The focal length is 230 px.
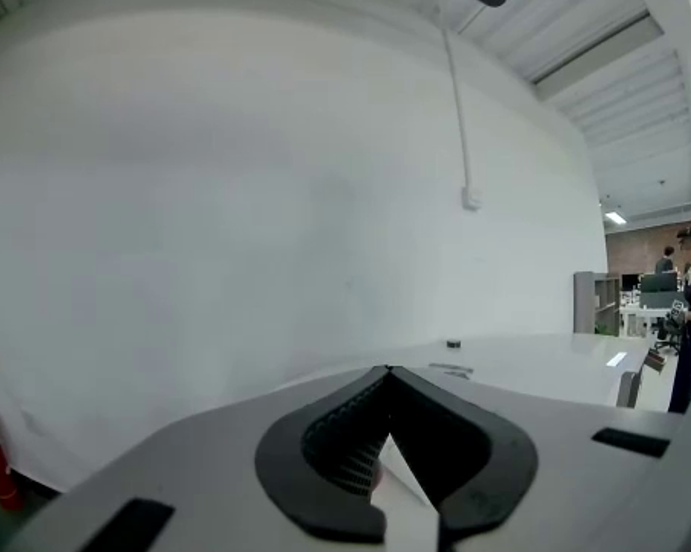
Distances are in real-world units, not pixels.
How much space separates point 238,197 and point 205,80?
0.460m

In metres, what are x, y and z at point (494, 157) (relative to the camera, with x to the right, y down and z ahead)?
(0.724, -0.585, 0.889)

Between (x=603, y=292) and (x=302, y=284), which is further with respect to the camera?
(x=603, y=292)

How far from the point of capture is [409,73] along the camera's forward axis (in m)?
0.776

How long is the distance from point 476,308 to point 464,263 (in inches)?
7.76

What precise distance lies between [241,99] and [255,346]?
75.8 centimetres

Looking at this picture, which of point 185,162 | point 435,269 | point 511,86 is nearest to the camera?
point 185,162

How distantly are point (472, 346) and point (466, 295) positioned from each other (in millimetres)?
207

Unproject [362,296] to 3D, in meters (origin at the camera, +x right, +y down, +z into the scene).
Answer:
(0.050, 0.064, 0.705)

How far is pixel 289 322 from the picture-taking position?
646 mm

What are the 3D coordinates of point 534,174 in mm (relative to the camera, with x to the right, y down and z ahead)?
(1087, -587, 977)

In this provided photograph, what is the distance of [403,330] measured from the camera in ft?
2.419

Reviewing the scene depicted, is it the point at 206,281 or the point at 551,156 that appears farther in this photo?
the point at 551,156

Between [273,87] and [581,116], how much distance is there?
2574mm

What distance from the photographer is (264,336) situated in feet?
2.057

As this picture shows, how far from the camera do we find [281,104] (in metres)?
0.648

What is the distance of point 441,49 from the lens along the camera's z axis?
2.742 feet

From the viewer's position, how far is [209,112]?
58.6cm

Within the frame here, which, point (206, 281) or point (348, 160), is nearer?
point (206, 281)

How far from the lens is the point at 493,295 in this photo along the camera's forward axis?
2.798ft

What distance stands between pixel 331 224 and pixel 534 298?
42.12 inches

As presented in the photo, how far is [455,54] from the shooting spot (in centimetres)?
86.0

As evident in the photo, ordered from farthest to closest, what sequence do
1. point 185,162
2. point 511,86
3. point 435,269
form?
point 511,86 → point 435,269 → point 185,162
